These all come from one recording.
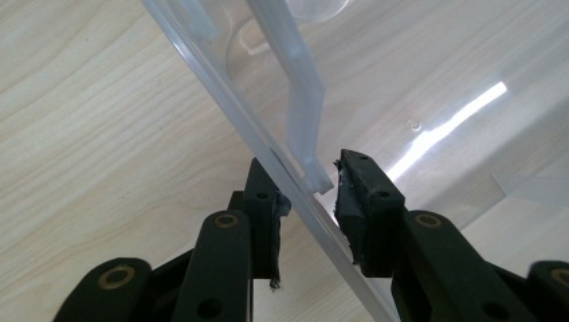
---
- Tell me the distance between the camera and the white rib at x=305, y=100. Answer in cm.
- It's 17.2 centimetres away.
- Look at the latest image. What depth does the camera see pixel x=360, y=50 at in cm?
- Roughly 17.2 centimetres from the viewpoint.
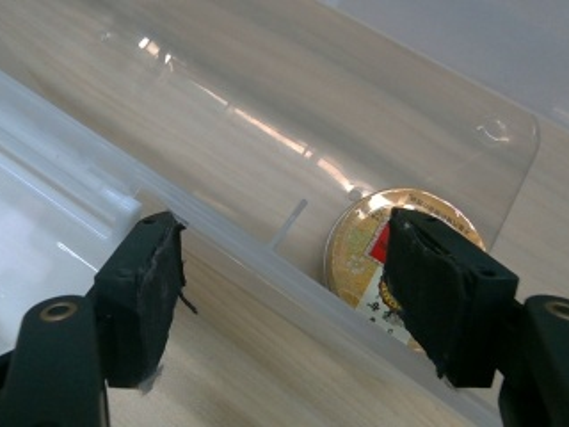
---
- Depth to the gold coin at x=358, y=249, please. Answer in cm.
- The camera is 16.6 centimetres from the gold coin at x=358, y=249.
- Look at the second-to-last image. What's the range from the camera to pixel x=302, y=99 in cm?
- 17.2 centimetres or so.
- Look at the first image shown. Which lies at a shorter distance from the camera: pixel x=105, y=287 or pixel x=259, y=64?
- Pixel x=105, y=287 sits closer.
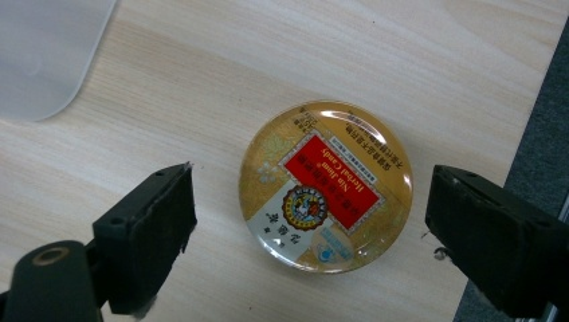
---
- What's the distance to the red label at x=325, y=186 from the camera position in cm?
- Roughly 11.7 centimetres.
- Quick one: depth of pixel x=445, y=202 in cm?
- Depth: 8.6 centimetres.
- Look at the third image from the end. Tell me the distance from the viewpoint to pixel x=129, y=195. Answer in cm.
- Depth: 17.2 centimetres.
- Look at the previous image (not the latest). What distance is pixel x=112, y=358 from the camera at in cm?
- 6.5 centimetres, roughly.
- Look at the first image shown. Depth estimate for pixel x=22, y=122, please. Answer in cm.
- Around 17.1 centimetres.
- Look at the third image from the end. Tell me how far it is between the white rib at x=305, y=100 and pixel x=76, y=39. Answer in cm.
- That's roughly 14.1 centimetres.
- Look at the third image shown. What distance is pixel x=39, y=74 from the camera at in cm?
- 14.3 centimetres or so.
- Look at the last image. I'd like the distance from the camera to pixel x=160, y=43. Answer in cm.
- Maybe 14.3 centimetres.
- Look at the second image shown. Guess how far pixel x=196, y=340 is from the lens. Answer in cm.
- Close to 16.9 centimetres.
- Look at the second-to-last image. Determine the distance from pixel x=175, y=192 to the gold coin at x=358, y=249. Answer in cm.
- Roughly 8.8 centimetres.
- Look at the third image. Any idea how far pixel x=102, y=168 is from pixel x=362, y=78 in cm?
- They're about 13.4 centimetres apart.
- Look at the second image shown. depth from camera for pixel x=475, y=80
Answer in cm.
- Pixel x=475, y=80 sits about 23.1 centimetres away.
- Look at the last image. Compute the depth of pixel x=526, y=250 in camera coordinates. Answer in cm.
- Its depth is about 6.1 centimetres.
